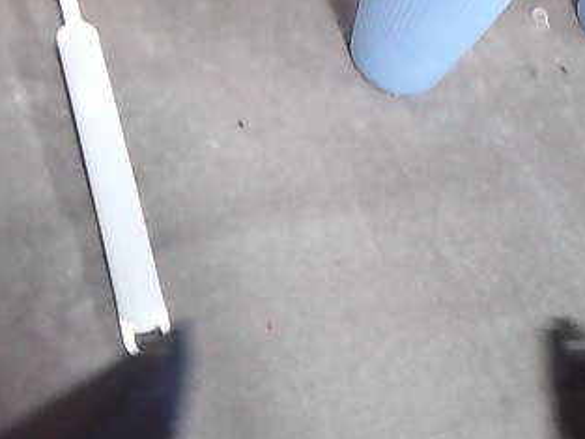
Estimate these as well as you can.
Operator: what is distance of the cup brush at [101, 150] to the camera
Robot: about 383 millimeters
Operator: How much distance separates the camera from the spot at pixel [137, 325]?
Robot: about 355 millimeters
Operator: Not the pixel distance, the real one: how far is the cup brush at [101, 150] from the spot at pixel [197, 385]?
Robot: about 111 millimeters
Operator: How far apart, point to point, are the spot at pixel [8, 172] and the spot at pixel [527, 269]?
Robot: about 252 millimeters
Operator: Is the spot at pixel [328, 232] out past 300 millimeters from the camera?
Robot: yes
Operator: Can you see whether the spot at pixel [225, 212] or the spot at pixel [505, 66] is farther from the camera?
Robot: the spot at pixel [505, 66]
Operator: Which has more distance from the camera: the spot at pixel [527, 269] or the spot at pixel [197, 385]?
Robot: the spot at pixel [527, 269]
